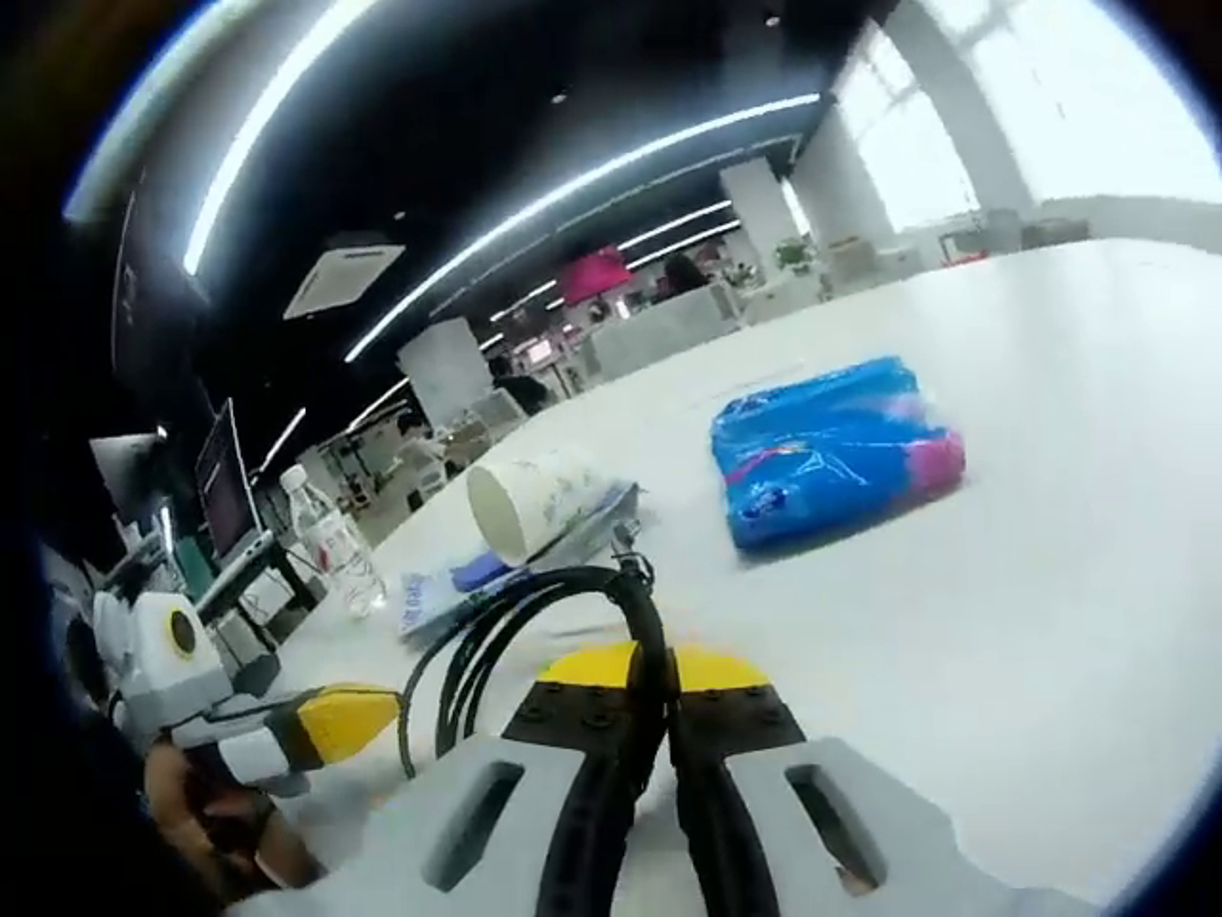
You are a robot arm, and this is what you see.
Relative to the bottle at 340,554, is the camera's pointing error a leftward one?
no
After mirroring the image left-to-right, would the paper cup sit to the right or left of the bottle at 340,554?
left
